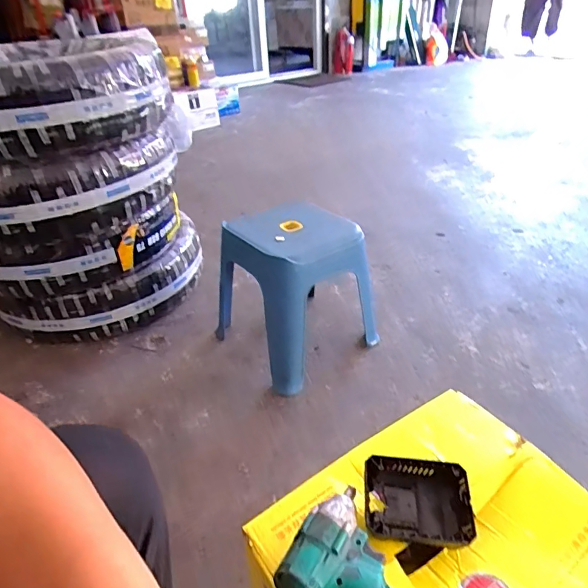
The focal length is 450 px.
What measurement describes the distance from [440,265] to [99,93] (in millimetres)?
1068

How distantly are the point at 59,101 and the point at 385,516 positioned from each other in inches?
38.36

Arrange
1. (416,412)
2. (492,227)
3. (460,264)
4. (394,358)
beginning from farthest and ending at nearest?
(492,227) > (460,264) > (394,358) > (416,412)

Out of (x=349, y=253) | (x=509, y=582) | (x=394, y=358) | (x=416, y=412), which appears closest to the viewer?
(x=509, y=582)

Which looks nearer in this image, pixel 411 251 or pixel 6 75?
pixel 6 75

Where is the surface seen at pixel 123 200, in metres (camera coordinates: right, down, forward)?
(-0.380, -0.208, 1.005)

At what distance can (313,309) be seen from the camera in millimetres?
1334

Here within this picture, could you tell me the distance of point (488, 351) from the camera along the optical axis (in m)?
1.119

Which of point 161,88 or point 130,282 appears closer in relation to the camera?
point 161,88

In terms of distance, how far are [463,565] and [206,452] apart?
517 mm

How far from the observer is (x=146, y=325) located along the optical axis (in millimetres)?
1222

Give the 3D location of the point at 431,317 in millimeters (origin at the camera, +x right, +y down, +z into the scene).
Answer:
(368, 64, 1214)

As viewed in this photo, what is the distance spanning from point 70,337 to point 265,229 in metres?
0.616

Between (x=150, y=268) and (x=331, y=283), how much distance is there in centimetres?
51.5

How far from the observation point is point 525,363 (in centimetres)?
107.1

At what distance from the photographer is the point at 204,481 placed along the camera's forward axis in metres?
0.846

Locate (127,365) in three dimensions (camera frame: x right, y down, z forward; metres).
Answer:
(-0.420, 0.180, 1.144)

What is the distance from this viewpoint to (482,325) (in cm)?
120.3

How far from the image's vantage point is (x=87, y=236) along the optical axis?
1019 mm

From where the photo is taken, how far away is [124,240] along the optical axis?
1.098m

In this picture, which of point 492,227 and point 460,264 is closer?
point 460,264

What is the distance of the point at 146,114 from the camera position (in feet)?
3.347

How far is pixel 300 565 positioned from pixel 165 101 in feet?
3.100
